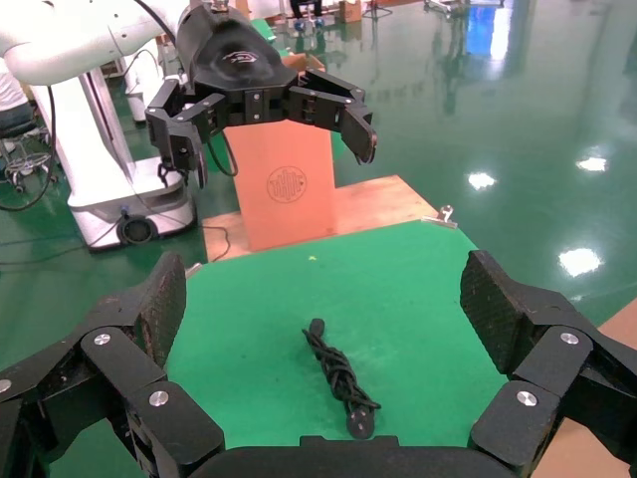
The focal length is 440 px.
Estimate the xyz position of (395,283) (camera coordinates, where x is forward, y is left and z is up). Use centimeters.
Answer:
(78.4, -13.7, -7.9)

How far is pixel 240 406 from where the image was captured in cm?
57.5

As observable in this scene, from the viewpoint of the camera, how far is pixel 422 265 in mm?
821

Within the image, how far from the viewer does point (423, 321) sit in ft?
2.306

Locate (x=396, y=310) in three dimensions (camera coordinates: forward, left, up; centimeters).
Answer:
(72.5, -12.8, -11.8)

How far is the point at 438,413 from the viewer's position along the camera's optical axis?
0.563 meters

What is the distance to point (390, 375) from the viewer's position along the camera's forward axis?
2.012 ft

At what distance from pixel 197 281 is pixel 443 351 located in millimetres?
447

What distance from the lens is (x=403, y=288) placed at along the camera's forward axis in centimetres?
77.3

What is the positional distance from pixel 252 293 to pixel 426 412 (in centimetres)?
35.3

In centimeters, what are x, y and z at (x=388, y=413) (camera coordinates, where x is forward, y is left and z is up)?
(56.2, -9.0, -22.6)

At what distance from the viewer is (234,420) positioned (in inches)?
21.93

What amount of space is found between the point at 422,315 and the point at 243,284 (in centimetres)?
31.9

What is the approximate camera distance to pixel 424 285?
30.48 inches

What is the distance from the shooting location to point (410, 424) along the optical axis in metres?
0.550
